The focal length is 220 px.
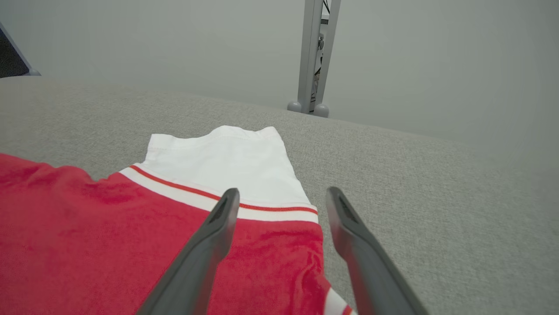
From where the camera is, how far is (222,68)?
556 millimetres

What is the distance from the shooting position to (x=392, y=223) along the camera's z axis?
0.167 m

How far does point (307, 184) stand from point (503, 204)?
182mm

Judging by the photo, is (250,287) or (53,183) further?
(53,183)

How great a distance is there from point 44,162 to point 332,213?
0.272m

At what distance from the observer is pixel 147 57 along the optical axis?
58.7 cm

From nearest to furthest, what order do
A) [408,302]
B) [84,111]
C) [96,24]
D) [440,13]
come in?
1. [408,302]
2. [84,111]
3. [440,13]
4. [96,24]

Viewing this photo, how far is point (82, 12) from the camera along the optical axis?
1.766 feet

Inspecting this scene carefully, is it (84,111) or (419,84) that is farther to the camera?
(419,84)

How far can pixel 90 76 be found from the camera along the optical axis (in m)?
0.674

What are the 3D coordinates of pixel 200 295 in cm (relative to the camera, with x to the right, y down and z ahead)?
(-2.3, 3.5, 6.2)

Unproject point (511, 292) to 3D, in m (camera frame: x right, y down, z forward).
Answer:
(0.155, 0.079, 0.134)

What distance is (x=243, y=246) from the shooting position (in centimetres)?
14.2

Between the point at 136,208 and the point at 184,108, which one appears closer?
the point at 136,208

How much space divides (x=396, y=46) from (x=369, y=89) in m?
0.099

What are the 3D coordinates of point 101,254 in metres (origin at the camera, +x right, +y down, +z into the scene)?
(-0.112, 0.051, 0.132)

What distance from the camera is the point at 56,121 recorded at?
252 millimetres

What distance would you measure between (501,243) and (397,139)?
0.499ft

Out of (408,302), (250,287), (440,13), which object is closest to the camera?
(408,302)

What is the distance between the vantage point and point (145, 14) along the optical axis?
20.05 inches

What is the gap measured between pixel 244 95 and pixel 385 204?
0.513 m

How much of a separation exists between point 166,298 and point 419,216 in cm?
18.7

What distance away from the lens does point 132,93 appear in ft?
1.072
